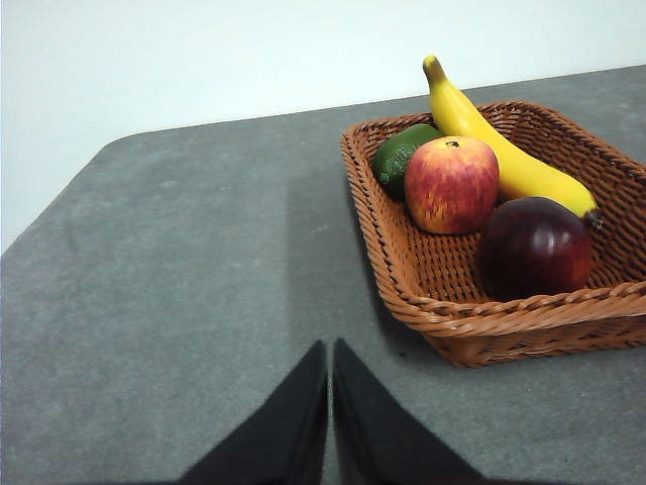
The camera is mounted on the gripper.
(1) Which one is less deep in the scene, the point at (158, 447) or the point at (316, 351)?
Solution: the point at (316, 351)
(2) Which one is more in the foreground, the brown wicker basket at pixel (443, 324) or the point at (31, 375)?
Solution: the brown wicker basket at pixel (443, 324)
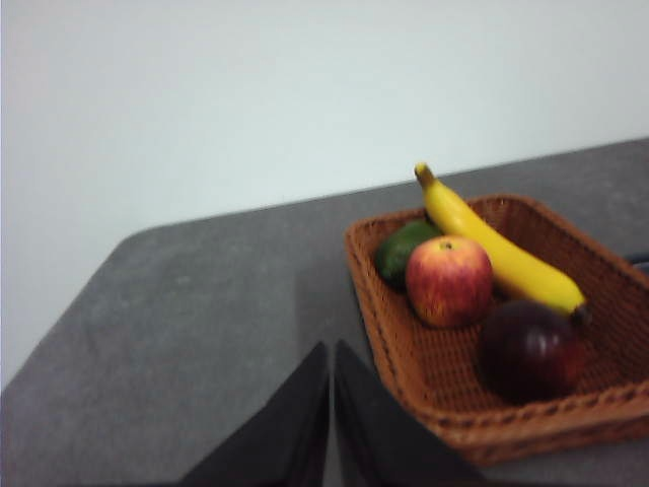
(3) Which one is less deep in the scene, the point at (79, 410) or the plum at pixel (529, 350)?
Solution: the plum at pixel (529, 350)
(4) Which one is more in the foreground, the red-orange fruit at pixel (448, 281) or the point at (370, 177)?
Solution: the red-orange fruit at pixel (448, 281)
